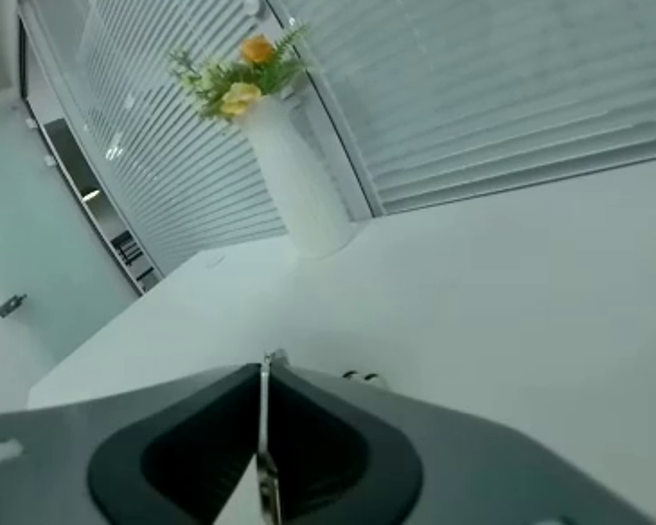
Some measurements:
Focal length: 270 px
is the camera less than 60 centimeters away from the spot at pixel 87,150 No
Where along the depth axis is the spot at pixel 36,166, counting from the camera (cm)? 117.8 centimeters
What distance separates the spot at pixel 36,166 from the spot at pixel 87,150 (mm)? 1069 millimeters
